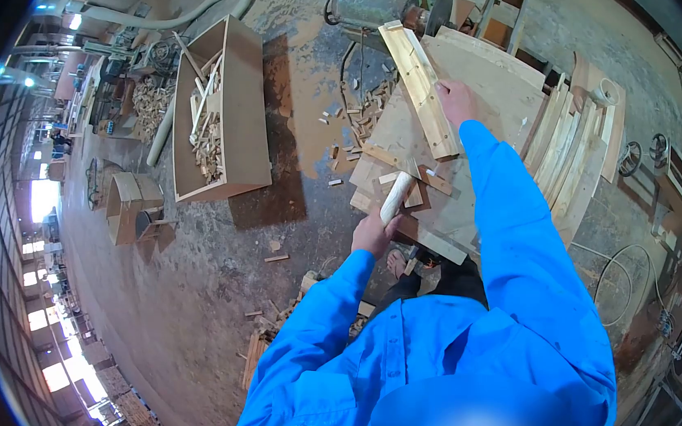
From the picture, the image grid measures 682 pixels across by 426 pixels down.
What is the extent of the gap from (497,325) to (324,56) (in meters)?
1.850

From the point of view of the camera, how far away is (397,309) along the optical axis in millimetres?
445

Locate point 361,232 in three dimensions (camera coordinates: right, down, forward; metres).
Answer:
(0.048, 0.045, 0.585)

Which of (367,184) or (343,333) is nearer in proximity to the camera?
(343,333)

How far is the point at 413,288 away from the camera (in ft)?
4.050

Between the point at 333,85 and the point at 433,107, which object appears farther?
the point at 333,85

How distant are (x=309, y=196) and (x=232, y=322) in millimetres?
1365

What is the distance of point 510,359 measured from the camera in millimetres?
170

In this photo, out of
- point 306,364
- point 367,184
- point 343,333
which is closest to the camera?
point 306,364

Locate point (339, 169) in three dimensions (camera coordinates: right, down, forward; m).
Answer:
(-0.012, -0.268, 1.546)

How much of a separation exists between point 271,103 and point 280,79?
0.206m

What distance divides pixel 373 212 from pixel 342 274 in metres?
0.177

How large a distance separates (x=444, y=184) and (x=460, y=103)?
7.71 inches

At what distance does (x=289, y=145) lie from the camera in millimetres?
1647

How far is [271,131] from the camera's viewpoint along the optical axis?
1.712 m

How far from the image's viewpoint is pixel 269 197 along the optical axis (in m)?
1.734

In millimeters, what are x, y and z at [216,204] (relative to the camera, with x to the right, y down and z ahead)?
(-1031, -77, 1905)

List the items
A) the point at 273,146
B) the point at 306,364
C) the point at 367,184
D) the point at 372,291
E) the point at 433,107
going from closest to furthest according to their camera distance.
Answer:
the point at 306,364 → the point at 433,107 → the point at 367,184 → the point at 372,291 → the point at 273,146

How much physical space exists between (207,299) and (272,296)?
2.774ft

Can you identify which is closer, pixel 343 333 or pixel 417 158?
pixel 343 333

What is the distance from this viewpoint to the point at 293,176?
1.653 metres

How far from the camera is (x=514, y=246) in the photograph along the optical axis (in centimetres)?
26.4

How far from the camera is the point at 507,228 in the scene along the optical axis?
0.941ft
